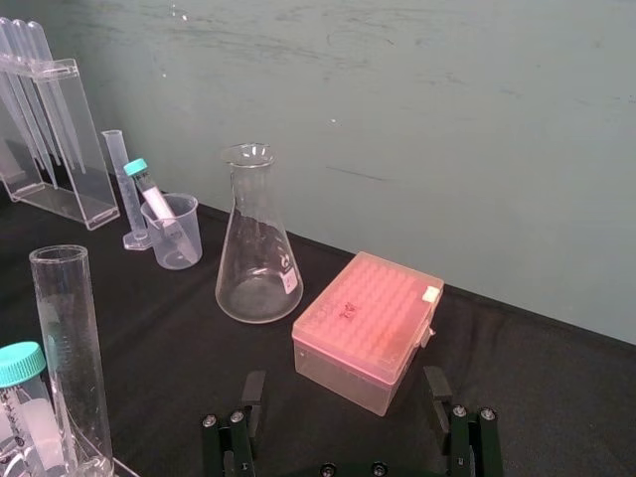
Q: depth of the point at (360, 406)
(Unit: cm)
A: About 30.4 cm from the camera.
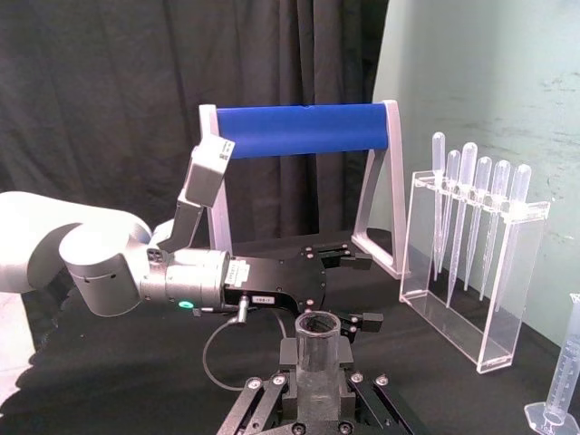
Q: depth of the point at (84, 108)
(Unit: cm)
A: About 105.0 cm from the camera.
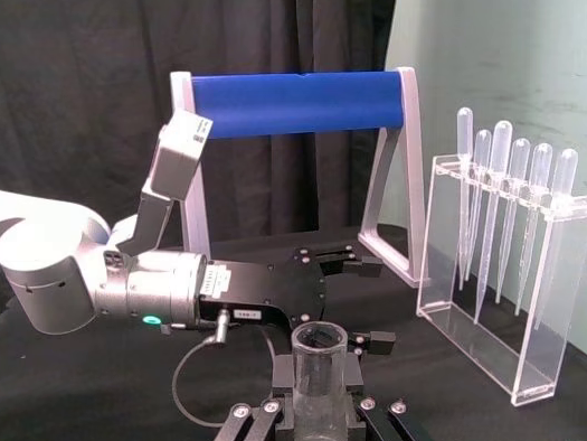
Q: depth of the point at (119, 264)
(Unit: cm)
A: About 33.0 cm from the camera.
